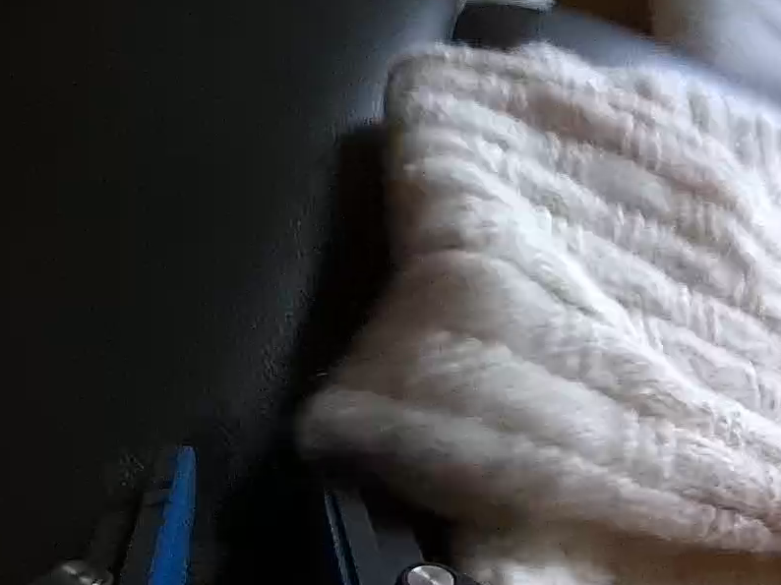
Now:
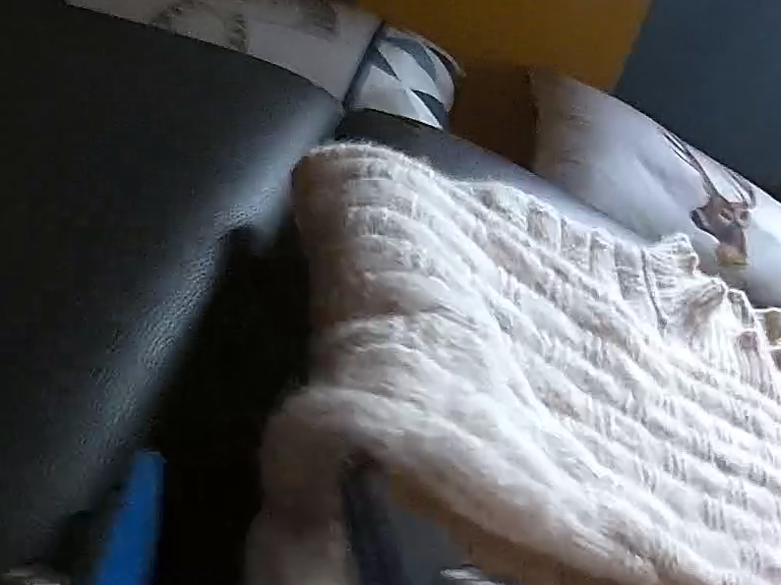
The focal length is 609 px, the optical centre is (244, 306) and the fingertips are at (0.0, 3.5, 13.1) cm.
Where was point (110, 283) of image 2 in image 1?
[208, 224]
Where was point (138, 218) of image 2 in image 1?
[238, 156]
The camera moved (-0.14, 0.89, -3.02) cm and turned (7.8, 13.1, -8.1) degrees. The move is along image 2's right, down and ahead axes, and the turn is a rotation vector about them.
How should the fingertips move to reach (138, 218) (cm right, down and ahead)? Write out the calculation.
Same point in image 1: (238, 156)
Lens distortion: too large to triangulate
Depth by eye ≈ 22.5 cm
Right of the camera = (x − centre x) × depth / focal length = (138 − 244) × 22.5 / 609 = -3.9 cm
Down from the camera = (y − centre y) × depth / focal length = (218 − 306) × 22.5 / 609 = -3.3 cm
Offset = (right, down, depth) − fingertips = (-3.9, -3.3, 22.5) − (0.0, 3.5, 13.1) = (-3.9, -6.8, 9.4) cm
Between the fingers? no
